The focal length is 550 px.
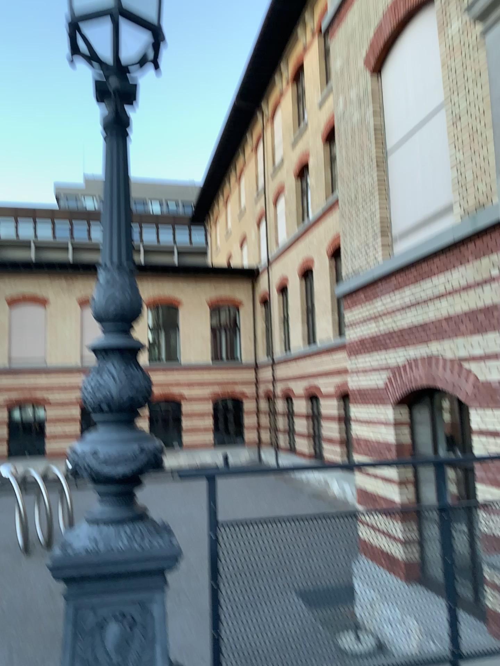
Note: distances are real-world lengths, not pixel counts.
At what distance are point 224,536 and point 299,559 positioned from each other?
35 centimetres

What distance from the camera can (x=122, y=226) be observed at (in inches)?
93.3

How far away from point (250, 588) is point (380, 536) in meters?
0.64

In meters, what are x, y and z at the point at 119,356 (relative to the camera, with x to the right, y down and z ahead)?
(-0.53, 0.13, 2.27)

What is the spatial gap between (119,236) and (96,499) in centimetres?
108

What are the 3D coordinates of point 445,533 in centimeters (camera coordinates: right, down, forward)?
(90, 95, 253)

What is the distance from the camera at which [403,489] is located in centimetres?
255

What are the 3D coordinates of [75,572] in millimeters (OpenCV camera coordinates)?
(-625, 889, 1990)

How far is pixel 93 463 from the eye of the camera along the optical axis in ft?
6.96

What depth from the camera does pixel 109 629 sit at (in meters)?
2.00

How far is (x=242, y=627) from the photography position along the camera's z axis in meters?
2.25

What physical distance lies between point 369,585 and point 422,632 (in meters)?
0.30

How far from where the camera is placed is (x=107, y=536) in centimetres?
207

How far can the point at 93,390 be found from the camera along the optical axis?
220 centimetres

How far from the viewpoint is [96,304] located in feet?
7.75

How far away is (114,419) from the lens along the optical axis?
86.1 inches
